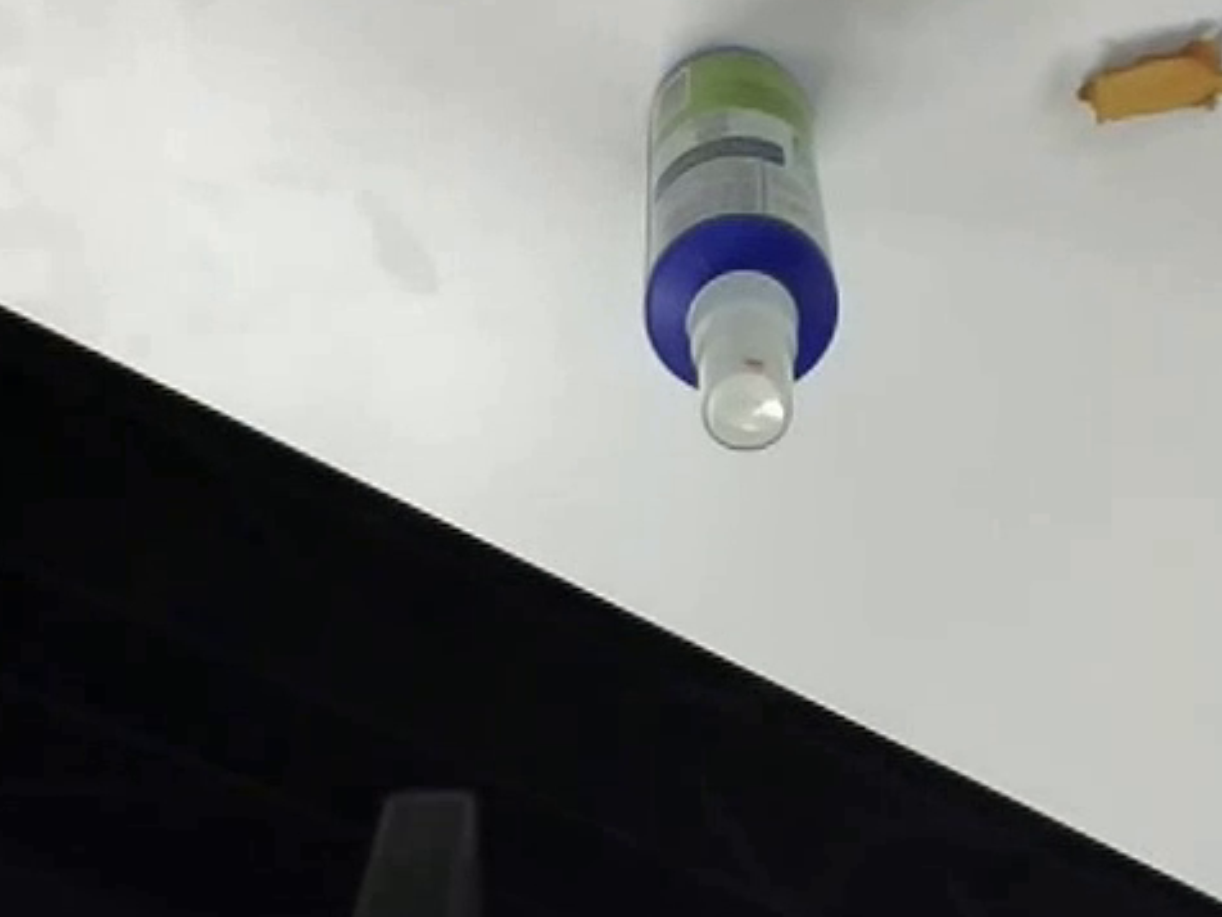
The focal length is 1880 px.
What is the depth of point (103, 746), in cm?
165.0
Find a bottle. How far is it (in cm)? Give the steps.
Position in the image: (738, 276)
Edge pixels: (648, 249), (825, 249)
Size in pixels = 825 - 648 = 177 px
Real size: about 4.4 cm
Distance = focal length * real size / size in pixels = 1880 * 4.4 / 177 = 46.7 cm
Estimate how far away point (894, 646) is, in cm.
71.3
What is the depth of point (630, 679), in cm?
161.0
